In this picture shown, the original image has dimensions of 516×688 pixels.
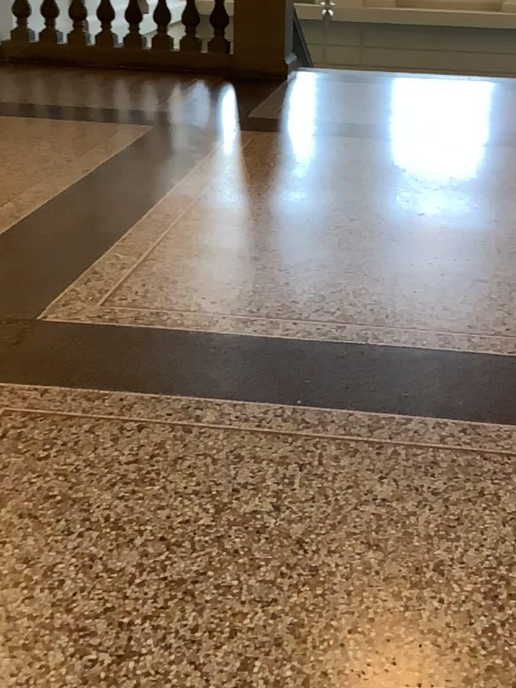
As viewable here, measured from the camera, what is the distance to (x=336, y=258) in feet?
15.7

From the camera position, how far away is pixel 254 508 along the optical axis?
9.47ft

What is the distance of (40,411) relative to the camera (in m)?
3.39

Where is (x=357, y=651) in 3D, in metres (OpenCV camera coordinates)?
(0.21, 0.65, 2.35)

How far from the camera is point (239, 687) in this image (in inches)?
88.6

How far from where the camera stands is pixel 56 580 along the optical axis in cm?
258

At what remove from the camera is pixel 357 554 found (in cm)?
269

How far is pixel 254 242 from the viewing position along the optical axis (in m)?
4.97

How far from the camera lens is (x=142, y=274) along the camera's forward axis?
4569 mm

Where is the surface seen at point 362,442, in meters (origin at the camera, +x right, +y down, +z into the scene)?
(0.31, 0.29, 3.24)

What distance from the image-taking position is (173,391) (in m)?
3.58
